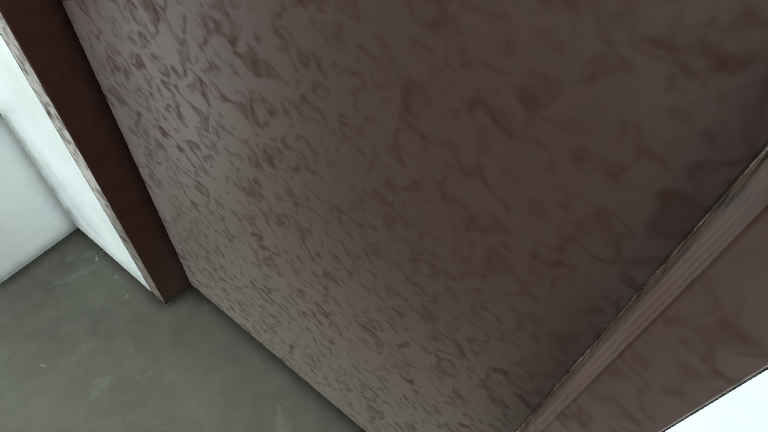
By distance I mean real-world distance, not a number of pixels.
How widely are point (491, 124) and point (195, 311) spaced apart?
1.179 m

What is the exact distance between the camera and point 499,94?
1.287ft

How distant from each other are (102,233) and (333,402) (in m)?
0.664

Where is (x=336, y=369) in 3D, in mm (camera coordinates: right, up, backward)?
(-90, -291, -1096)

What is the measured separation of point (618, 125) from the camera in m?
0.348

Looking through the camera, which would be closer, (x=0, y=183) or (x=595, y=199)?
(x=595, y=199)

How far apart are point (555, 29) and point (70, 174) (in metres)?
1.080

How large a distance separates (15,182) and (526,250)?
127.0cm

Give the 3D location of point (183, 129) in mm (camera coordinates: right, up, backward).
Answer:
(-280, 121, -808)

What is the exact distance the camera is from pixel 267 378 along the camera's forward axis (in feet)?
4.373

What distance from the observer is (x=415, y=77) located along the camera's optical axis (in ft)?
1.427

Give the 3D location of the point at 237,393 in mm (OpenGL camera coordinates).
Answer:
(-332, -402, -1309)

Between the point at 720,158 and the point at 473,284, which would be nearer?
the point at 720,158

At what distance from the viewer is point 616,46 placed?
0.316 metres

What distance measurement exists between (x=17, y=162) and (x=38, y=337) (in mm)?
411

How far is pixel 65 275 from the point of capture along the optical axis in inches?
57.36

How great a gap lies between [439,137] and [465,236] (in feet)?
0.359

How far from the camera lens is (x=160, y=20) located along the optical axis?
641mm

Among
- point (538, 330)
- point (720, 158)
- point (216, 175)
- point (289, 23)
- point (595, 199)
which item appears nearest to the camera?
point (720, 158)

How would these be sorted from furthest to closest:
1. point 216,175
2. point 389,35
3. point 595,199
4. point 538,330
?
1. point 216,175
2. point 538,330
3. point 389,35
4. point 595,199

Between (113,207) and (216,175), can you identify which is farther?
(113,207)

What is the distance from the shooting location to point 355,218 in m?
0.646

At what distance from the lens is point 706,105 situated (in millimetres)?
305
